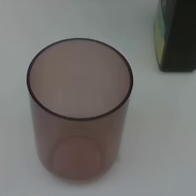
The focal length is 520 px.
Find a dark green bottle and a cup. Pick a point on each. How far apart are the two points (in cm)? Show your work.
Dark green bottle: at (190, 5), depth: about 42.9 cm
Cup: at (79, 108), depth: about 40.5 cm
Offset in the image plane: about 12.4 cm
Depth offset = 42.9 - 40.5 = 2.4 cm
Straight-line distance = sqrt(offset in the image plane^2 + depth offset^2) = sqrt(12.4^2 + 2.4^2) = 12.6 cm
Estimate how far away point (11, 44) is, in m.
0.53
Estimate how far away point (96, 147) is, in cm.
38.1
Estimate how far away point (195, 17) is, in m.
0.44
